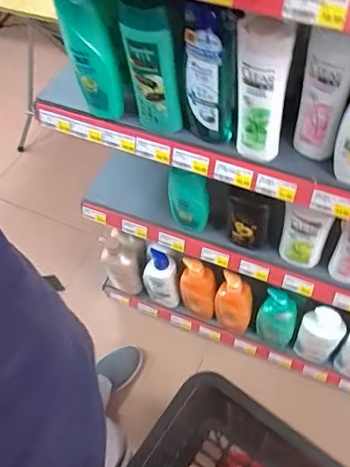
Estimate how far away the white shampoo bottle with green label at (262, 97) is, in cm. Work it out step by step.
Edge pixels: (269, 17), (246, 158)
True span: about 19.6 cm
Apparent span = sqrt((269 - 246)^2 + (158 - 17)^2) = 143 px
Focal length: about 430 px
Depth = focal length * true span / apparent span = 430 * 19.6 / 143 = 58.9 cm
